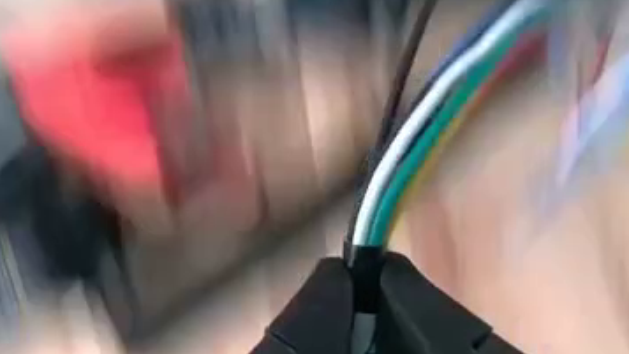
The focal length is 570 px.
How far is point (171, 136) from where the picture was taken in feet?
1.390

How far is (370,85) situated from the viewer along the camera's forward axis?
1.388 feet

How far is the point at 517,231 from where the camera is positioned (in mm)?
355

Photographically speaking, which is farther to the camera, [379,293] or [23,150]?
[23,150]

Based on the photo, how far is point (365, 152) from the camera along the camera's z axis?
39.6 cm

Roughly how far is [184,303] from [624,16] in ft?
1.207

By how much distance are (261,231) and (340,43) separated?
16.3cm

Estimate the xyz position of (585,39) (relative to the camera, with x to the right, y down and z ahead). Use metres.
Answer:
(0.193, -0.098, 0.410)

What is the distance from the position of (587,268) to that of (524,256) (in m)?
0.036

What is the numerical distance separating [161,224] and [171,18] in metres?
0.173

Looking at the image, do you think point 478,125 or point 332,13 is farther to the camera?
point 332,13

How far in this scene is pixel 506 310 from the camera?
33.5cm

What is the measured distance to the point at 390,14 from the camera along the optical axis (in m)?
0.446

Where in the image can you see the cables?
(441, 129)

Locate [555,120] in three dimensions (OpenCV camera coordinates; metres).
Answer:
(0.161, -0.038, 0.385)

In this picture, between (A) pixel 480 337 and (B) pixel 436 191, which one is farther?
(B) pixel 436 191

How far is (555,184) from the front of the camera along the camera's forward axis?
36.5 cm

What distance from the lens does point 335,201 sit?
1.256ft
